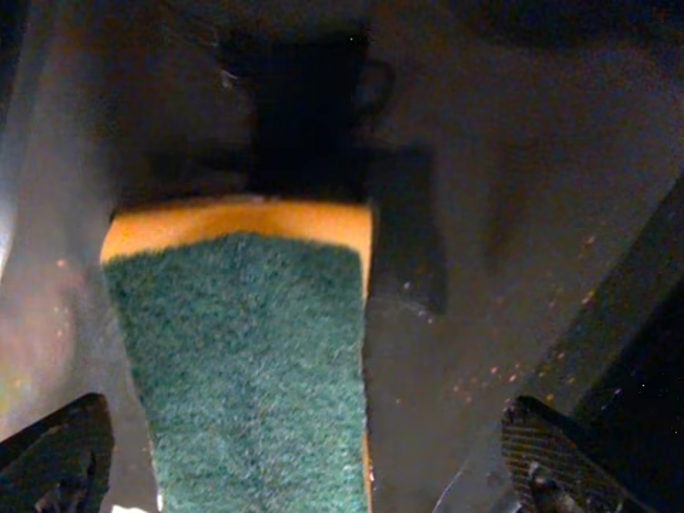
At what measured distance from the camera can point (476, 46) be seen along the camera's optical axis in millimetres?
101

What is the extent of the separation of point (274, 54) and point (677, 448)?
5.31 inches

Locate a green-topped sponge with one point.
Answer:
(235,372)

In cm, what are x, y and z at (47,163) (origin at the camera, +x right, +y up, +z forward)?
(-6.6, 2.1, 9.8)

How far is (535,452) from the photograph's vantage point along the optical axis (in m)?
0.09

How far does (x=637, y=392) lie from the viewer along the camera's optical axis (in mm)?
133

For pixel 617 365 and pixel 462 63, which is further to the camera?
pixel 617 365

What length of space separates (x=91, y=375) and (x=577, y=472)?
11.5 cm

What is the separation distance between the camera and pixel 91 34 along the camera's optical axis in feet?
0.29

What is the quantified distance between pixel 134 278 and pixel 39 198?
1.37 inches

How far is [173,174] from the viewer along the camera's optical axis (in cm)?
10.3

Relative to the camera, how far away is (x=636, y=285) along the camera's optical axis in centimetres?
12.9

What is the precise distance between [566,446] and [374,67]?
80 millimetres

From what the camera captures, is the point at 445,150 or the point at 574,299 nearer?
the point at 445,150

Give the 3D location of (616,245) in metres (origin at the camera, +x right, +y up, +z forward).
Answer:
(0.070, 0.003, 0.124)

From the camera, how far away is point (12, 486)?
2.41 inches

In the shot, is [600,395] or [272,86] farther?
[600,395]

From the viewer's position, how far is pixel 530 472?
88 mm
